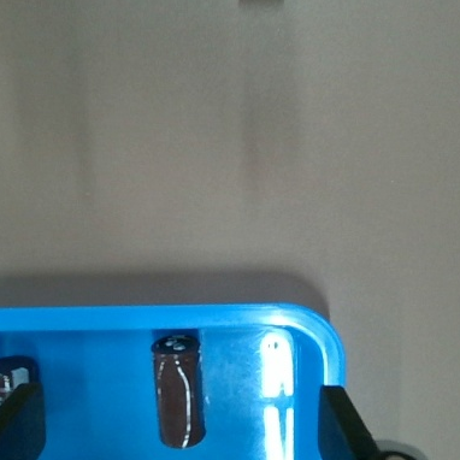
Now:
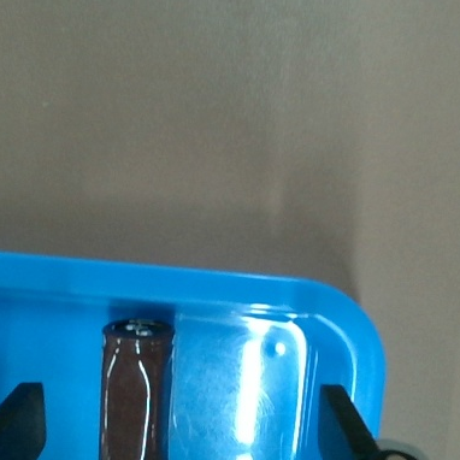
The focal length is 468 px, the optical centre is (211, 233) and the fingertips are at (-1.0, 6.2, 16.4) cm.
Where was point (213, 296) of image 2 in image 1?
[223, 320]
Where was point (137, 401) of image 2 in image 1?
[180, 394]
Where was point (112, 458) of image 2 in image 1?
[168, 431]
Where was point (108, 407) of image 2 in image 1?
[161, 399]
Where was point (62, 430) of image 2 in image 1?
[129, 415]
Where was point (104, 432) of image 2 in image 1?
[160, 416]
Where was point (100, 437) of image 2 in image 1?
[158, 418]
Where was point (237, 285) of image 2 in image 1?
[238, 312]
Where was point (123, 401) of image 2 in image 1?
[170, 395]
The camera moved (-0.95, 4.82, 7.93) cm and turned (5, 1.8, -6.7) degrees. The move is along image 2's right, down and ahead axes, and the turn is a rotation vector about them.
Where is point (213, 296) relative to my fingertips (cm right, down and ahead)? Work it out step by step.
Same point in image 1: (223, 320)
Lens distortion: small
With the camera's turn undone = (223, 320) rotated by (-5, -1.8, 6.7) degrees = (196, 363)
Parallax in y = 363 − 296 = 67 px
Pixels from centre = 363 − 233 = 130 px
Depth = (focal length × move down − pixels from centre × move ahead) ÷ parallax = (468 × 4.82 − 130 × 7.93) ÷ 67 = (2255.76 − 1030.9) ÷ 67 = 1224.86 ÷ 67 = 18.3 cm
Right of the camera = (x − centre x) × depth ÷ focal length = (213 − 211) × 18.3 ÷ 468 = 0.1 cm
Down from the camera = (y − centre y) × depth ÷ focal length = (296 − 233) × 18.3 ÷ 468 = 2.5 cm
Offset = (right, down, depth) − fingertips = (0.1, 2.5, 18.3) − (-1.0, 6.2, 16.4) = (1.1, -3.7, 1.9) cm
Between the fingers? no
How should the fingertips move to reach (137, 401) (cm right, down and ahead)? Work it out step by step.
Same point in image 1: (180, 394)
Lens distortion: small
With the camera's turn undone = (180, 394) rotated by (-5, -1.8, 6.7) degrees = (142, 436)
Parallax in y = 436 − 401 = 35 px
Pixels from centre = 436 − 233 = 203 px
Depth = (focal length × move down − pixels from centre × move ahead) ÷ parallax = (468 × 4.82 − 203 × 7.93) ÷ 35 = (2255.76 − 1609.79) ÷ 35 = 645.97 ÷ 35 = 18.5 cm
Right of the camera = (x − centre x) × depth ÷ focal length = (137 − 211) × 18.5 ÷ 468 = -2.9 cm
Down from the camera = (y − centre y) × depth ÷ focal length = (401 − 233) × 18.5 ÷ 468 = 6.6 cm
Offset = (right, down, depth) − fingertips = (-2.9, 6.6, 18.5) − (-1.0, 6.2, 16.4) = (-1.9, 0.4, 2.1) cm
Between the fingers? no
